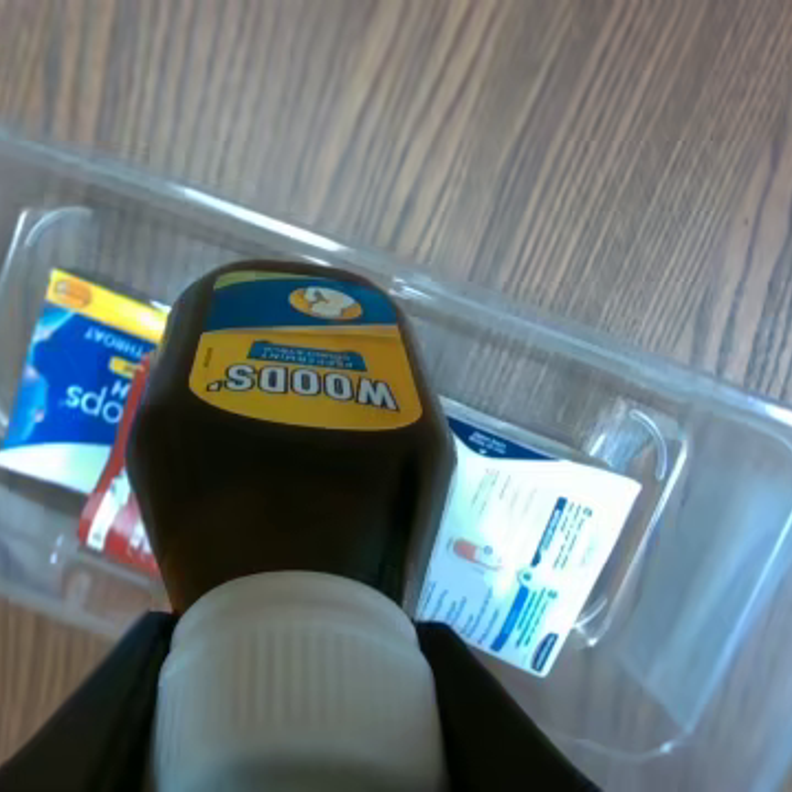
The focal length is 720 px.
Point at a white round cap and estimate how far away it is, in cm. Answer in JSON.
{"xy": [298, 696], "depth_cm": 6.7}
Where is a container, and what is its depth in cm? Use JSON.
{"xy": [683, 694], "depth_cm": 30.6}
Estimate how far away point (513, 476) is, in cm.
25.3
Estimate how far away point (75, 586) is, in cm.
31.7
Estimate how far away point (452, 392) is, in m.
0.294
